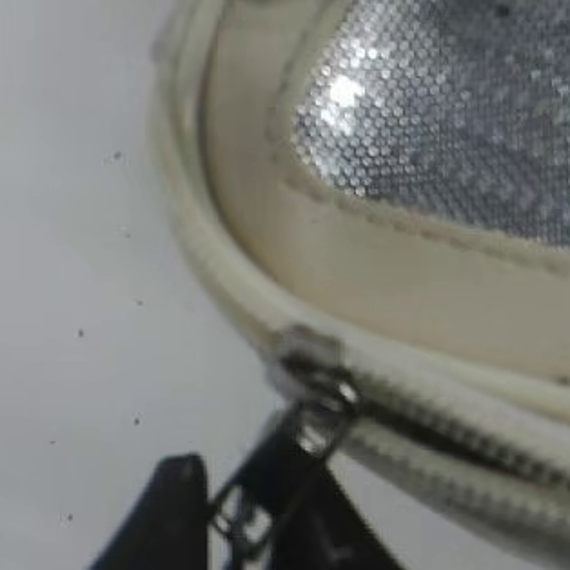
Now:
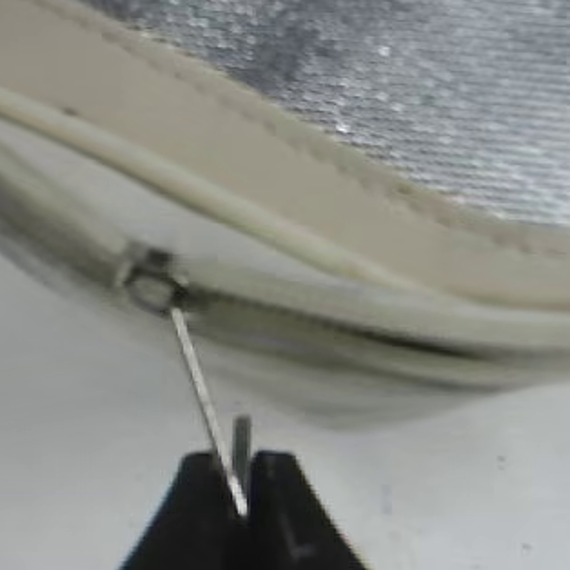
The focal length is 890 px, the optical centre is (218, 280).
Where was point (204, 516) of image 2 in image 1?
on the gripper
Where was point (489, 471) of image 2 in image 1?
out of view
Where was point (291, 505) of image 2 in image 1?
on the gripper
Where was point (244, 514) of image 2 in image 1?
on the gripper
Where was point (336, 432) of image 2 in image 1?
out of view
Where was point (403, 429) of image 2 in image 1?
out of view
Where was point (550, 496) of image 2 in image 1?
out of view
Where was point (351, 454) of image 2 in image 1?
out of view
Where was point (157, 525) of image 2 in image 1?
on the gripper
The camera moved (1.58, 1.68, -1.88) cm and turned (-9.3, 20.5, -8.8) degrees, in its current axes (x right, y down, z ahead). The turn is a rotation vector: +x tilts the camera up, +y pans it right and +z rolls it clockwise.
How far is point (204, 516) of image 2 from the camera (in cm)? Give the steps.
Match in image 1: it moves with the camera, so can't triangulate
Depth by eye: about 9.8 cm
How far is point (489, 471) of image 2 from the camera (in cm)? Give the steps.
Match in image 1: out of view, so can't triangulate
Depth by eye: about 25.9 cm
